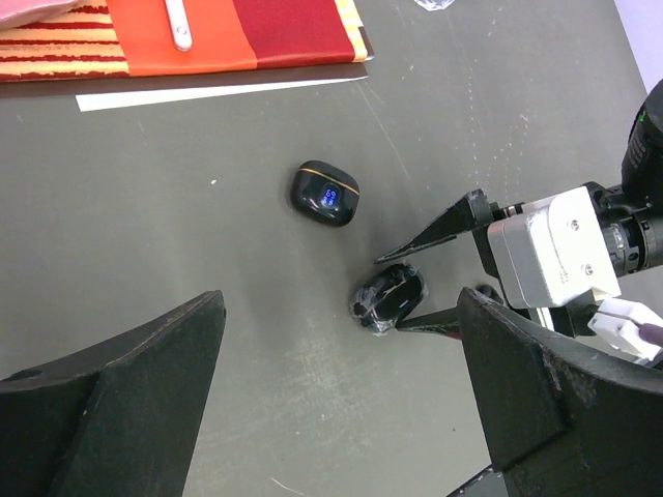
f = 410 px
gripper pushed 12in where it points... still short of the black oval charging case near <323, 192>?
=> No
Gripper needs to go left or right to reach the black oval charging case near <323, 192>?
=> Left
